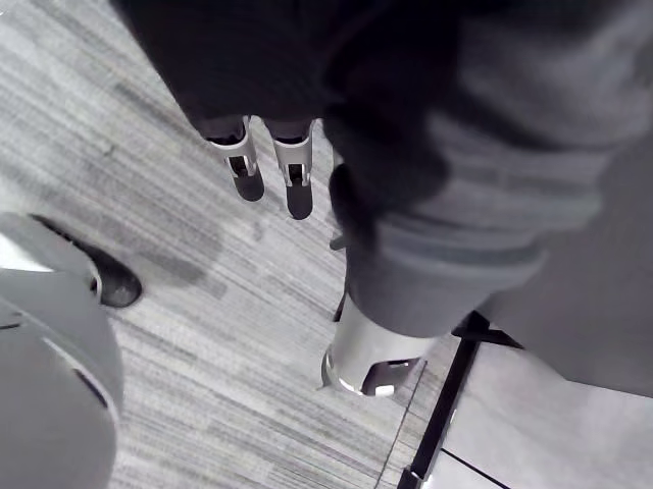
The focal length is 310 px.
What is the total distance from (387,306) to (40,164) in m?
0.612

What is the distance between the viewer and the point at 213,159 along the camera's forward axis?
556mm

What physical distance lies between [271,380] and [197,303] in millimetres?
204

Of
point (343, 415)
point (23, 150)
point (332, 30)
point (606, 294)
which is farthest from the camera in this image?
point (343, 415)

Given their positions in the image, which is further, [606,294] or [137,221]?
[137,221]

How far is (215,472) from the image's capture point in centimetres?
54.9

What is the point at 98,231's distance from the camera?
48.0 centimetres

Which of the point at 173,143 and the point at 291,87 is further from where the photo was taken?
the point at 173,143

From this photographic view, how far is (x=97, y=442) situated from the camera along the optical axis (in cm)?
17.7

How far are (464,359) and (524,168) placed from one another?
0.779 meters

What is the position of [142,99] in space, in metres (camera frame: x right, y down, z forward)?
(-0.320, -0.258, 0.512)

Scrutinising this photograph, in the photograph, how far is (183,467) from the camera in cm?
52.8

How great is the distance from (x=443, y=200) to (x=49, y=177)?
2.013ft

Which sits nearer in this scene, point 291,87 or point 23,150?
point 291,87

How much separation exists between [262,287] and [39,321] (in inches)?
14.83

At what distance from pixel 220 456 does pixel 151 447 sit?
116 millimetres

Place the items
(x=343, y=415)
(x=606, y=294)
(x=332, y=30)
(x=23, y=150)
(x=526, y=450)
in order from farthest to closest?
(x=343, y=415)
(x=526, y=450)
(x=23, y=150)
(x=606, y=294)
(x=332, y=30)

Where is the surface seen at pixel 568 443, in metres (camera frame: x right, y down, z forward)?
(0.370, 0.300, 0.483)

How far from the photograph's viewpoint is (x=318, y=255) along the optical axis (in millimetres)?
634

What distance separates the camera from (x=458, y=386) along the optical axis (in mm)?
698

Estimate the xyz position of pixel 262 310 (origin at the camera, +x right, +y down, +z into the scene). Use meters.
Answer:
(-0.137, 0.107, 0.584)

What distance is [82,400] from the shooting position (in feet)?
0.593

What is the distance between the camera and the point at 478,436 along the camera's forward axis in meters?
0.605
